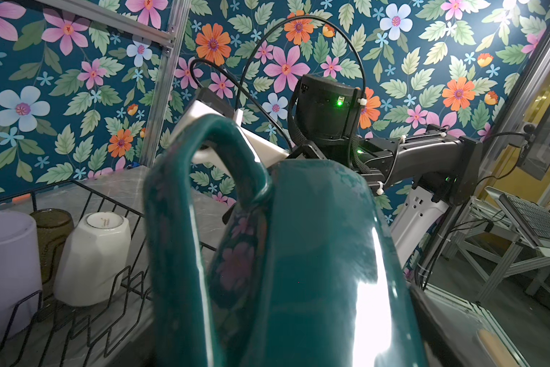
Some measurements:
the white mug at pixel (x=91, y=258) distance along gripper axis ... 192 mm
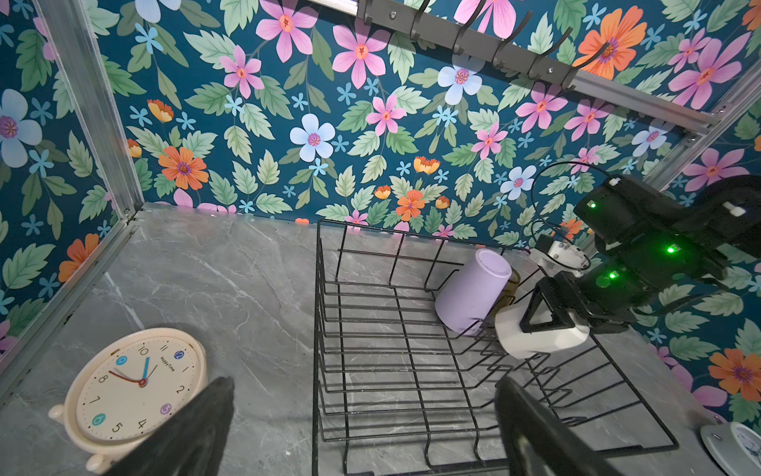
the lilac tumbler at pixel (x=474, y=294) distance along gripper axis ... 279 mm
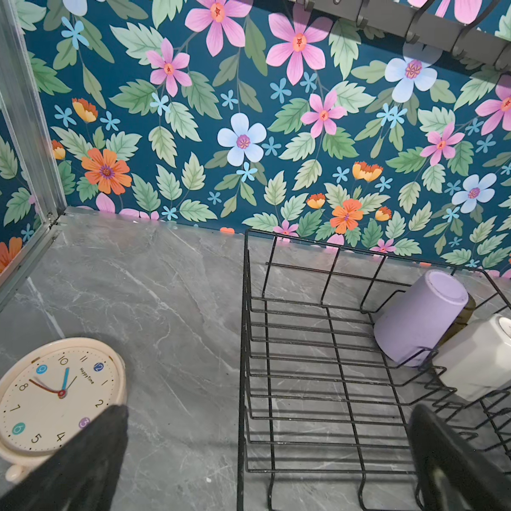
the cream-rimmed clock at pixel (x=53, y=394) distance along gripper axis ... 157 mm
